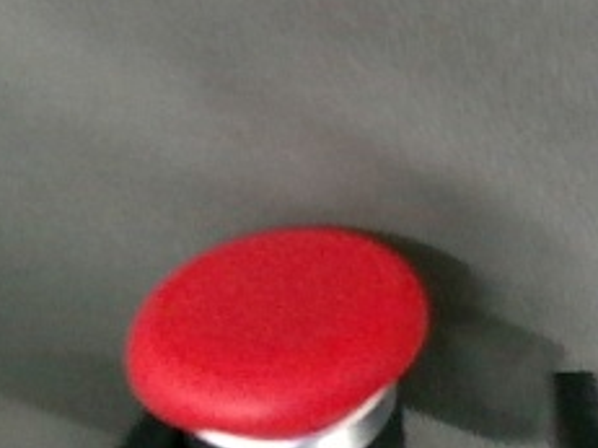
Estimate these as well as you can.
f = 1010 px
Give me the depth of the red-capped button.
Answer: around 4.9 in
Tell me the width of the red-capped button in the real world.
Answer: around 1.5 in
